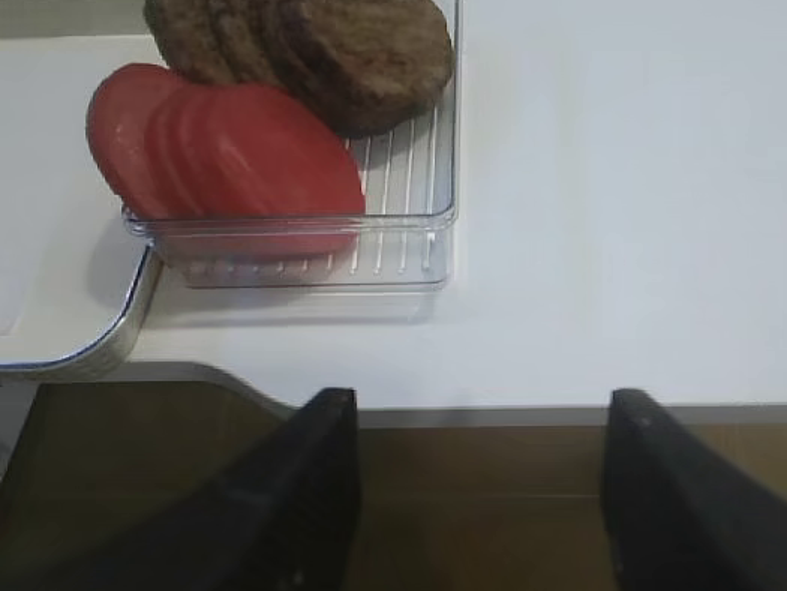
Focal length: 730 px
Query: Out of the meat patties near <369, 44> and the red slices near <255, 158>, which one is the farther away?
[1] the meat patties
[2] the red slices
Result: 1
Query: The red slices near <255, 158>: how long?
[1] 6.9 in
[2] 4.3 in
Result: 2
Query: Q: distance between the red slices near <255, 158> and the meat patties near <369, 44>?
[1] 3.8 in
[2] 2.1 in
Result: 1
